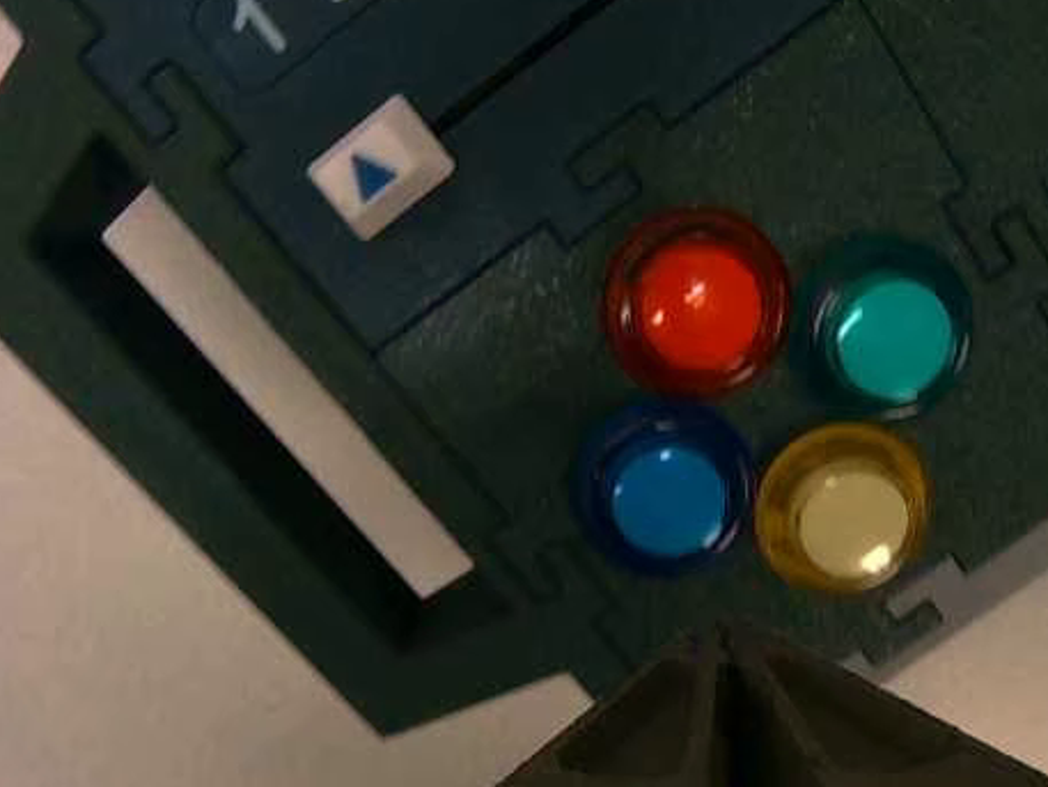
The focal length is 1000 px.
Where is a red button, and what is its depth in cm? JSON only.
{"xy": [700, 308], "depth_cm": 16.2}
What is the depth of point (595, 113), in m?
0.160
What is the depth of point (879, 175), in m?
0.167
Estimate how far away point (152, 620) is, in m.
0.269
